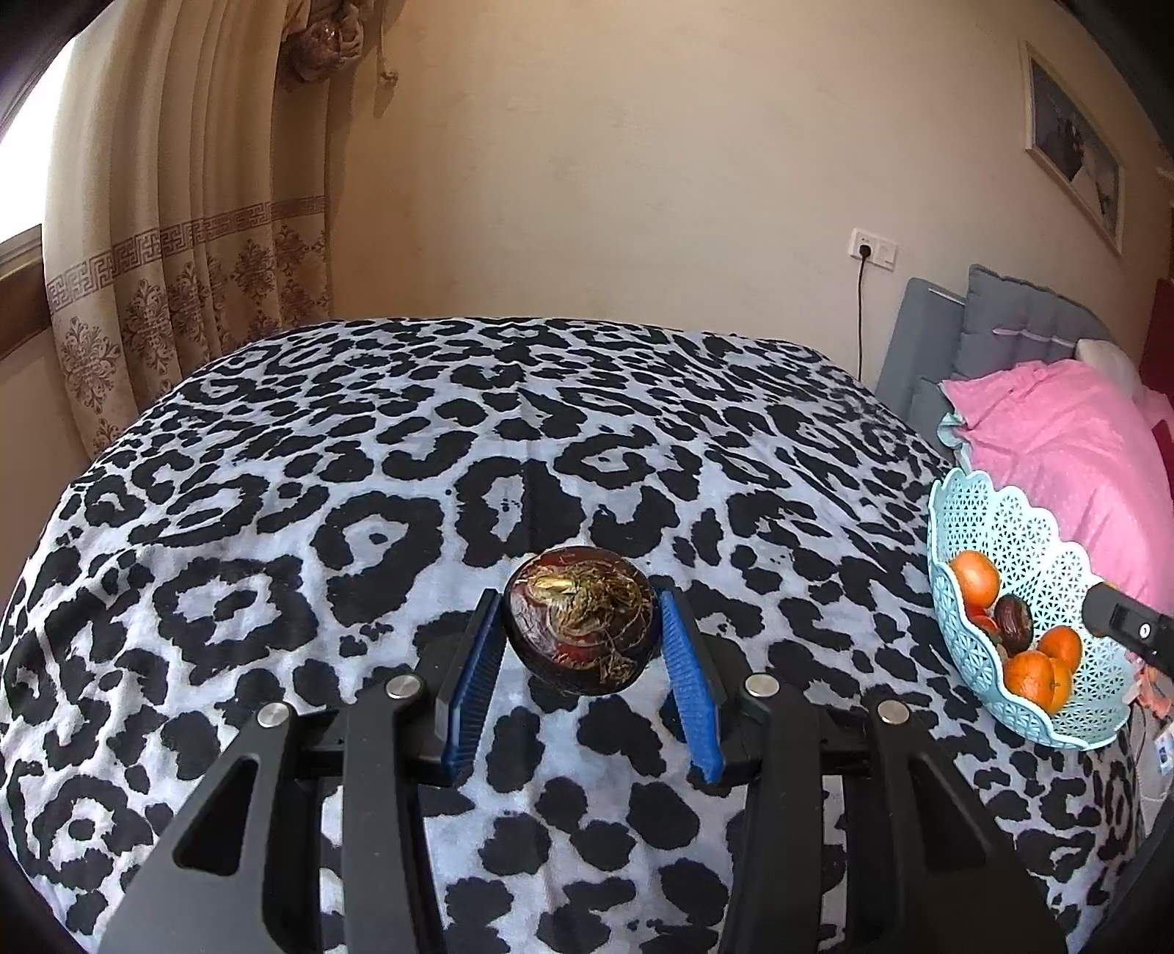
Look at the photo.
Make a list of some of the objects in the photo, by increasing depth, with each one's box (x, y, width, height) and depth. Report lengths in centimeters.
- dark brown fruit: [503, 546, 157, 149]; 10.5 cm
- white wall socket: [848, 229, 50, 42]; 99.0 cm

